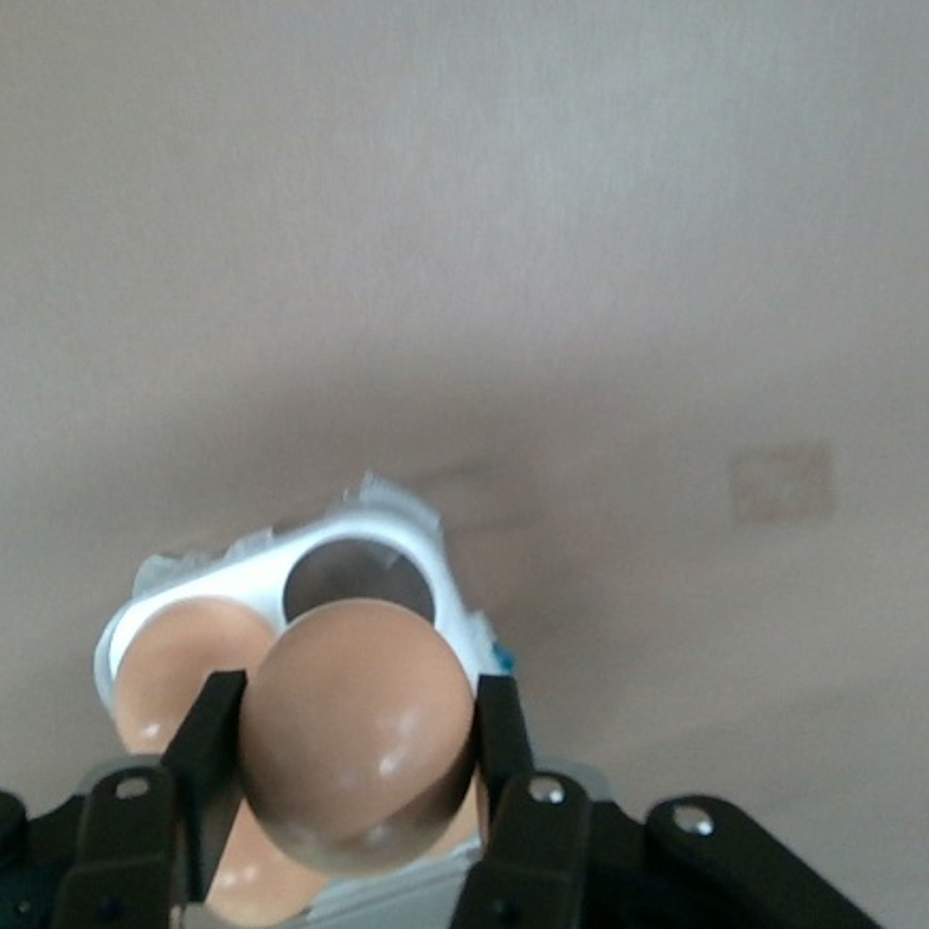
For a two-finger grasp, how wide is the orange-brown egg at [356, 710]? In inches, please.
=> Approximately 1.5 inches
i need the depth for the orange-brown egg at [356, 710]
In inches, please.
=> Approximately 5.2 inches
